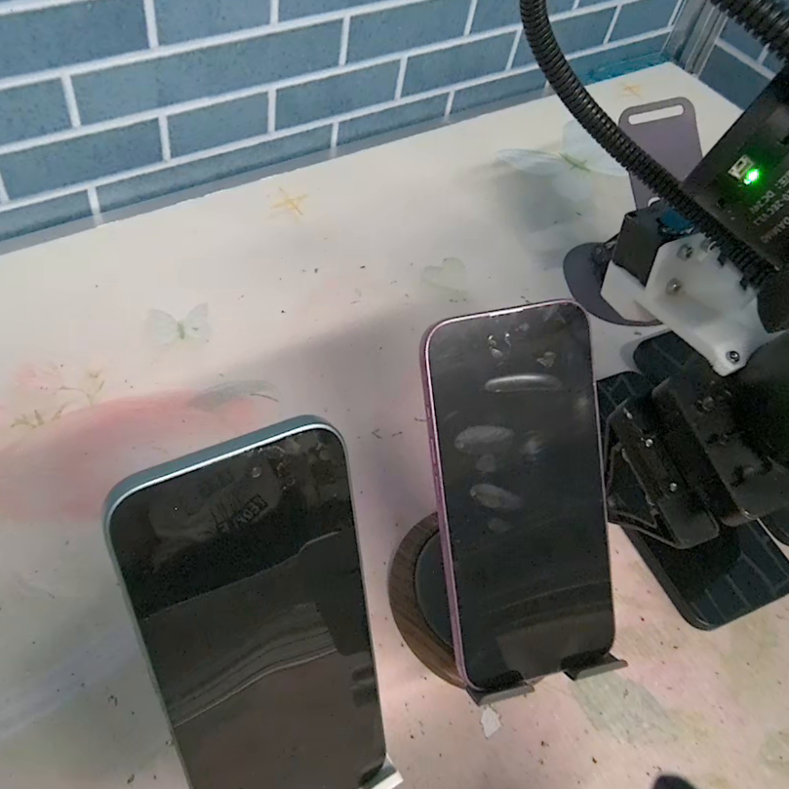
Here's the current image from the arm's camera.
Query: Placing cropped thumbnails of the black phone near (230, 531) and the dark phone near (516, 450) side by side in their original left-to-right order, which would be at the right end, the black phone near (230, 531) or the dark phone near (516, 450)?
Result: The dark phone.
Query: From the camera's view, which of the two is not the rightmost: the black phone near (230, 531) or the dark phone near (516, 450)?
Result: The black phone.
